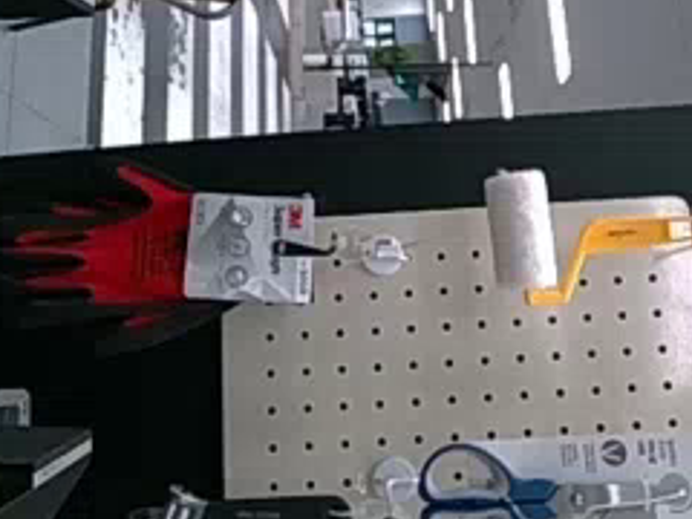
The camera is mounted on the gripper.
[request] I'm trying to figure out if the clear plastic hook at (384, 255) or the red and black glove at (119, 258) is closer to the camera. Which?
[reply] the red and black glove
